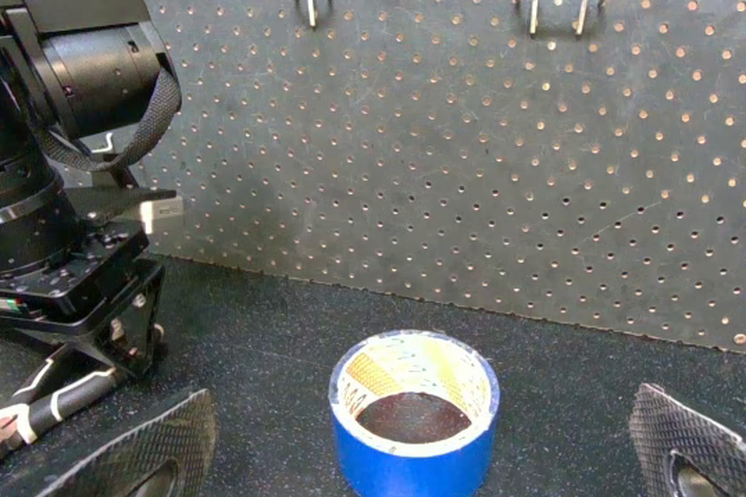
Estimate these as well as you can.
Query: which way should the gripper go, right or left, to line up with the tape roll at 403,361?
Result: left
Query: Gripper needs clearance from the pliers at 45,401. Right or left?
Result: right
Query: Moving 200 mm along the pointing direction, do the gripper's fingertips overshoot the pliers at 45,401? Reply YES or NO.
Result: YES
